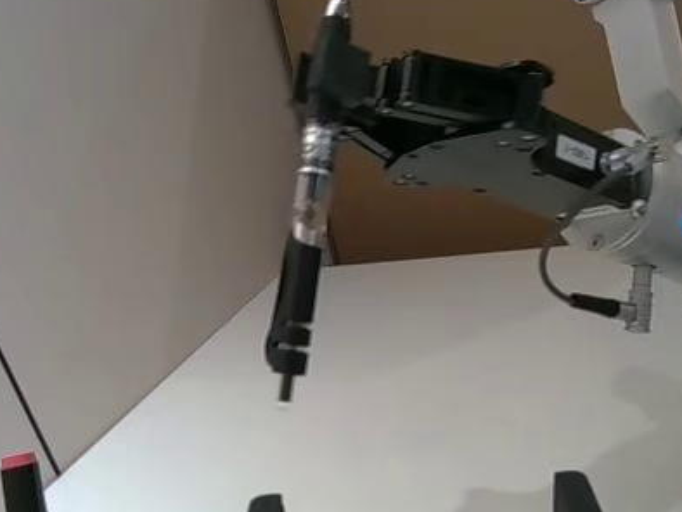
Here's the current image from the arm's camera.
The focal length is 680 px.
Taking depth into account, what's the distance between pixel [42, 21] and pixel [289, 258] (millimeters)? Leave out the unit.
441
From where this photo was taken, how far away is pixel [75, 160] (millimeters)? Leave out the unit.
589
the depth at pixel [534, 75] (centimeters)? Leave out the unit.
23
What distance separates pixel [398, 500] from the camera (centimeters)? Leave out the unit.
42
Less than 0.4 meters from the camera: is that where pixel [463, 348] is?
nope
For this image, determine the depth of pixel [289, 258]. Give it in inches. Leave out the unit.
9
